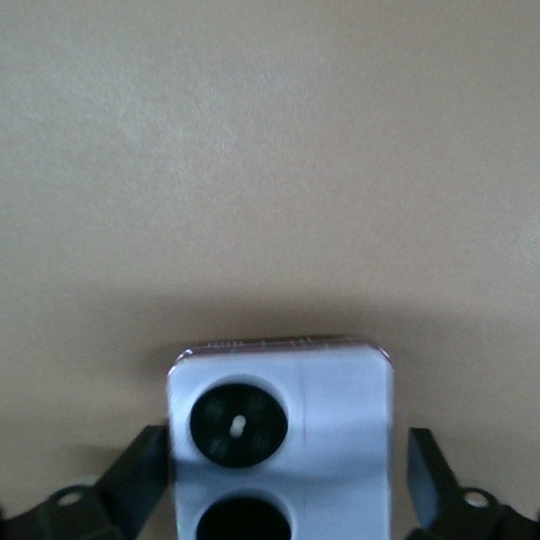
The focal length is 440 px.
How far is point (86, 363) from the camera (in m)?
0.152
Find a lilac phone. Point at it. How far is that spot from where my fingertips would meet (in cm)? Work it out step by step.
Where the fingertips would meet: pixel (288, 439), depth: about 16.4 cm
Lilac phone: pixel (279, 433), depth: about 13.5 cm
Ahead = object depth - fingertip depth = 13.5 - 16.4 = -2.9 cm
Right of the fingertips: about -0.1 cm
Down from the fingertips: about -1.3 cm
Straight-line distance = sqrt(ahead^2 + right^2 + down^2) = sqrt((-2.9)^2 + (-0.1)^2 + (-1.3)^2) = 3.2 cm
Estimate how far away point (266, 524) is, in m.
0.134
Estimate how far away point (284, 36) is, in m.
0.152
